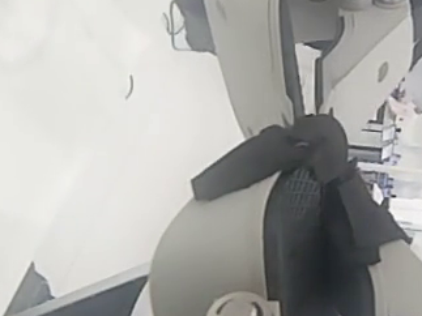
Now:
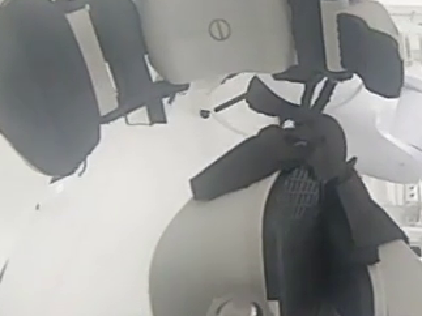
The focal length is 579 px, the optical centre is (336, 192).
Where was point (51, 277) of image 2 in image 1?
[93, 197]
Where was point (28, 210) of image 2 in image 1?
[89, 134]
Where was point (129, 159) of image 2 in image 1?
[172, 85]
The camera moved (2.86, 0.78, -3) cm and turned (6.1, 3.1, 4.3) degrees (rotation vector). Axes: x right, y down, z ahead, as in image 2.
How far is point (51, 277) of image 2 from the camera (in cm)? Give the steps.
Same point in image 1: (93, 197)
Lens distortion: small
Corrected for the turn = (93, 197) rotated by (-6.1, -3.1, -4.3) degrees = (56, 280)
Disparity in x = 56 - 51 = 5 px, too small to triangulate
Estimated depth: about 172.8 cm
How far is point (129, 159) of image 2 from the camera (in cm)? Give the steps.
Same point in image 1: (172, 85)
Lens distortion: small
Corrected for the turn = (172, 85) rotated by (-6.1, -3.1, -4.3) degrees = (135, 160)
Disparity in x = 135 - 129 = 6 px, too small to triangulate
Estimated depth: about 230.2 cm
